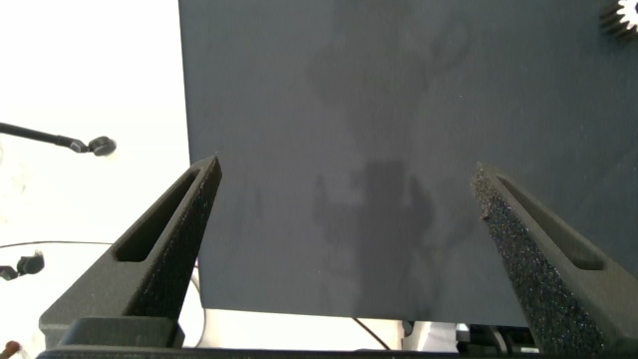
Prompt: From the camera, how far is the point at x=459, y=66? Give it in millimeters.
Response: It's 343 millimeters away.

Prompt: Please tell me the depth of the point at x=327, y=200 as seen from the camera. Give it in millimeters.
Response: It's about 381 millimeters away.

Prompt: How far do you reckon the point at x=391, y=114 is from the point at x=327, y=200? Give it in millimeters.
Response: Somewhere around 122 millimeters.

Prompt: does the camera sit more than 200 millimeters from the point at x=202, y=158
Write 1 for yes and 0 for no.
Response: 1

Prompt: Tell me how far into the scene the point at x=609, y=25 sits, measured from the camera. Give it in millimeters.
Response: It's roughly 311 millimeters from the lens.

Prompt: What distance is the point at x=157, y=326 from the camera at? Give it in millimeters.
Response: It's about 64 millimeters away.

